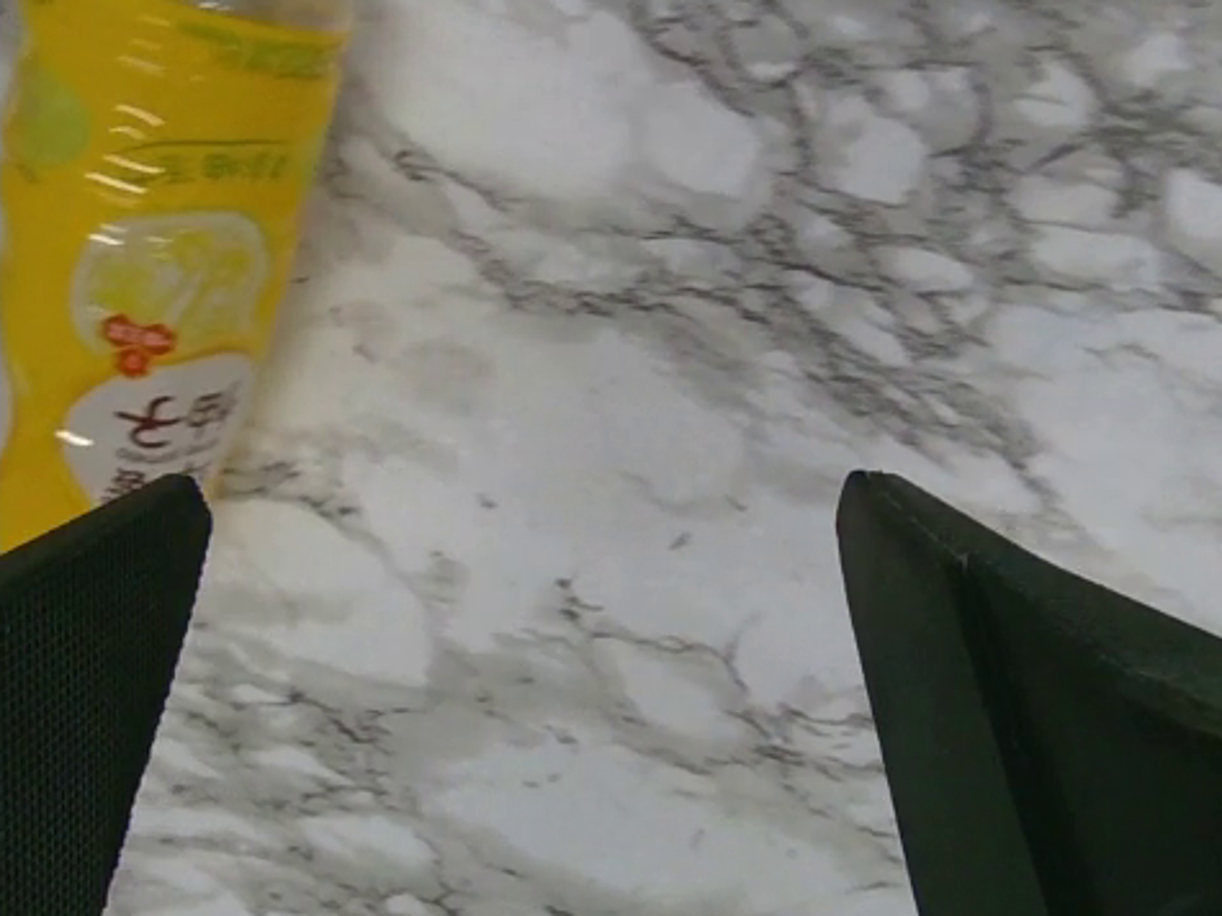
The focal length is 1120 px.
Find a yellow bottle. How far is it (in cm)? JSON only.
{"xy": [173, 81], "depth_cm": 21.7}
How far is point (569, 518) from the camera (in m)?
0.32
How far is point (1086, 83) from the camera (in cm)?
27.2
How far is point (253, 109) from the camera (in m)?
0.23
